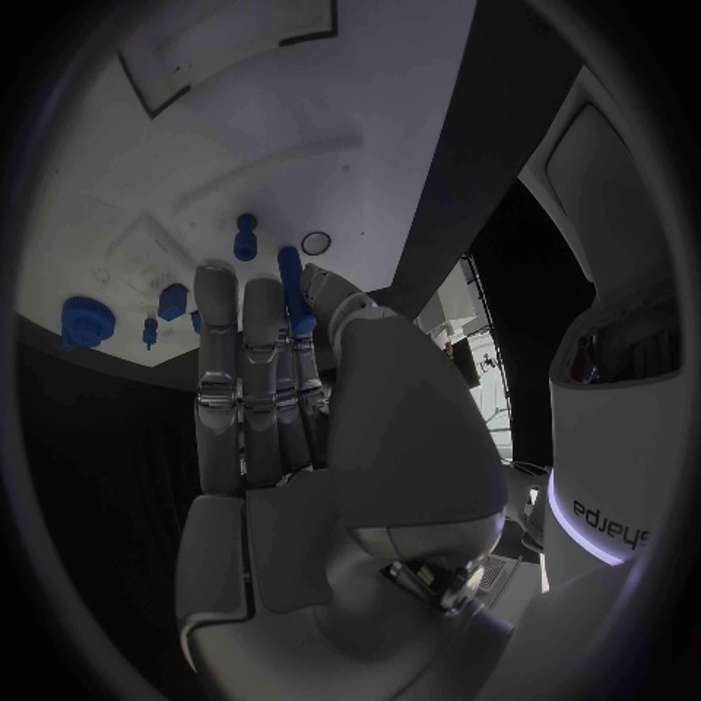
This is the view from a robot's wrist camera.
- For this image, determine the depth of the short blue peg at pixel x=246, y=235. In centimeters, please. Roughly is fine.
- It's 9 centimeters away.
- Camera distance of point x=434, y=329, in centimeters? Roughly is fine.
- I'd estimate 152 centimeters.
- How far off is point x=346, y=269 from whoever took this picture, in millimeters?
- Point x=346, y=269 sits about 181 millimeters away.
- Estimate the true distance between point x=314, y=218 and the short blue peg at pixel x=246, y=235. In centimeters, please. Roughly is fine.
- Straight line: 5 centimeters.
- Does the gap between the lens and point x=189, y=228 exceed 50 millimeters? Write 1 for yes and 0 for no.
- 1
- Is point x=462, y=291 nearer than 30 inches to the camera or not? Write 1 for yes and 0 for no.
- 0
